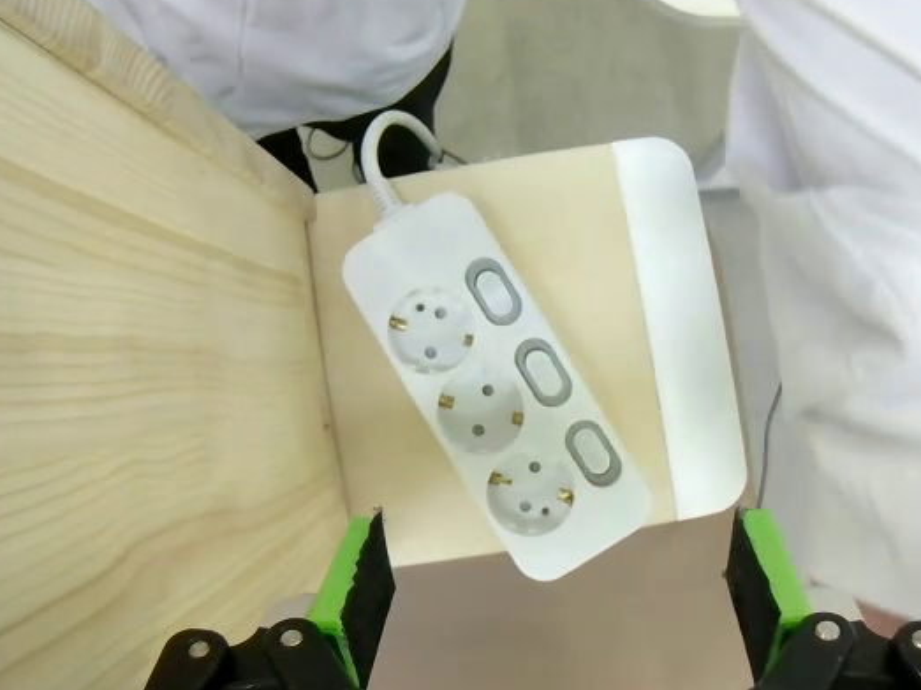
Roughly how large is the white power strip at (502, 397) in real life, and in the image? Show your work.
Real span ≈ 18.0 cm
Opposite edges: (391, 217), (598, 552)
Apparent span = √((598 - 391)² + (552 - 217)²) = 394 px
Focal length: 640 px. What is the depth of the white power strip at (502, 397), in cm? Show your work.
Distance from the camera = focal length · real span / apparent span = 640 · 18.0 / 394 = 29.2 cm
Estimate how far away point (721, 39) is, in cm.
135.5
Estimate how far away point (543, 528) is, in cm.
27.9
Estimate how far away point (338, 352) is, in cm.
32.1
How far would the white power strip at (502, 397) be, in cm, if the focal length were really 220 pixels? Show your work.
Distance from the camera = focal length · real span / apparent span = 220 · 18.0 / 394 = 10.1 cm
